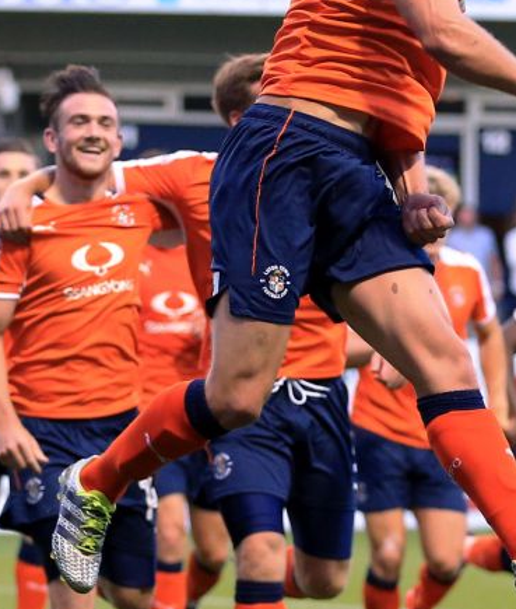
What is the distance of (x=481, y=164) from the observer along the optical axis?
107 feet

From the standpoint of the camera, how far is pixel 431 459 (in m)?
11.9

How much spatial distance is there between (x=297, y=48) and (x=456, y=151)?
26107mm

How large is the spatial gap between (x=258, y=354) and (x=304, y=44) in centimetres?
84

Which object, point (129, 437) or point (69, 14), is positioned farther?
point (69, 14)

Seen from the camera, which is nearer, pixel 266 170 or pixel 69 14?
pixel 266 170

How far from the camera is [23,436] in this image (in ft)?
27.6

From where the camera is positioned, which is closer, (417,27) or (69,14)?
(417,27)

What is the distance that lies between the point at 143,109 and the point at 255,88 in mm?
23077

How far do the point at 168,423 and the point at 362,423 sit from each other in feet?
17.4

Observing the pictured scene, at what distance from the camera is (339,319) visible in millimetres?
6800

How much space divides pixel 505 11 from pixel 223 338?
2385 cm

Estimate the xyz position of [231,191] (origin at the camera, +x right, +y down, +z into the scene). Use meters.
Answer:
(-0.07, -0.30, 6.60)

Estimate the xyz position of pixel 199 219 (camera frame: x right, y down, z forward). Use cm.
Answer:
(-21, -31, 909)

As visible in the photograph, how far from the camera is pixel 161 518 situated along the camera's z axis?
12.1 meters

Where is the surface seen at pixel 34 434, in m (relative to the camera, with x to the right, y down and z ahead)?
(-0.80, 0.46, 8.91)

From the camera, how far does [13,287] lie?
877 cm

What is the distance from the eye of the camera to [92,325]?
906 centimetres

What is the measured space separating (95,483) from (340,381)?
2.35 m

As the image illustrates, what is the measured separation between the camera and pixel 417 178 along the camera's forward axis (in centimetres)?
668

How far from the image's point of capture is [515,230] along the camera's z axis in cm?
2751

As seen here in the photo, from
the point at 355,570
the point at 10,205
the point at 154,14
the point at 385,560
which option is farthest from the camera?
the point at 154,14

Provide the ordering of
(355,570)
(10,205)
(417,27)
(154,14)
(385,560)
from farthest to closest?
(154,14) → (355,570) → (385,560) → (10,205) → (417,27)
